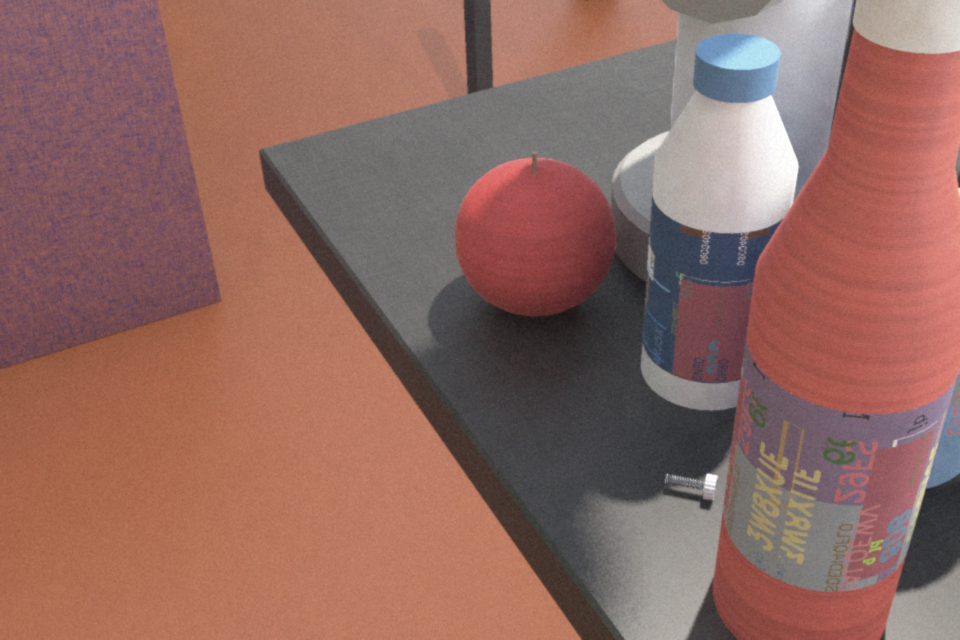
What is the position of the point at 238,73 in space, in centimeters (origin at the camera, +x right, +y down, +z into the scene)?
(-53.9, -55.0, 259.7)

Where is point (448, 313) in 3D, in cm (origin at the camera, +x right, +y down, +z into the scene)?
(-1.5, -0.3, 54.9)

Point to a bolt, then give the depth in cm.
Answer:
[692, 483], 44.9 cm

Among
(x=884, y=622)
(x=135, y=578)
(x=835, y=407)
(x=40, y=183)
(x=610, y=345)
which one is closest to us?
(x=835, y=407)

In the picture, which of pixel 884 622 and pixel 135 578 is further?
pixel 135 578

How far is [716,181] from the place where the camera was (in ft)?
1.40

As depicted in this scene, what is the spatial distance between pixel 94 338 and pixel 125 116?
38.1cm

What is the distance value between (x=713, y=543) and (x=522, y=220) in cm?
15.9

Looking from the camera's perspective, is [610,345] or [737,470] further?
[610,345]

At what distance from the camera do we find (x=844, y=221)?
0.30 m

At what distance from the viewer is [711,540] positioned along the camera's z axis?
17.08 inches

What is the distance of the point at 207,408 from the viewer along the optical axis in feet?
5.63

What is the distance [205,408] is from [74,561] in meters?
0.31

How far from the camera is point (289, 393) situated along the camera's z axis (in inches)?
68.33

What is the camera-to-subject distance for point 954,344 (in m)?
0.31

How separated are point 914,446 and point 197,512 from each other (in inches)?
52.71

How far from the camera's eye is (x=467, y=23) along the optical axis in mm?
2176

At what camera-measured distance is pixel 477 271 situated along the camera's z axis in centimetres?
51.6
